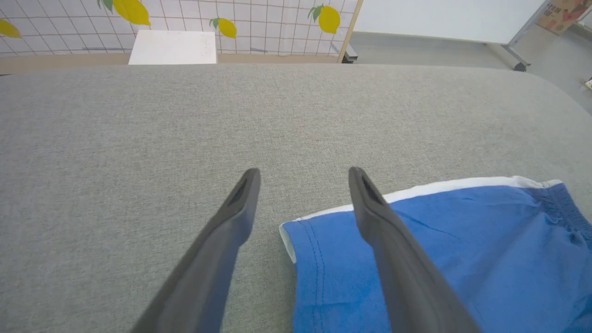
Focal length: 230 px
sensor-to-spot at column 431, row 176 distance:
240 mm
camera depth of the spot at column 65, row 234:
159 mm
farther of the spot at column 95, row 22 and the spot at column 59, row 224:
The spot at column 95, row 22
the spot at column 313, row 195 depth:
205 mm
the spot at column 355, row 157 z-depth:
238 mm
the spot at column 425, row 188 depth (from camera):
226 mm
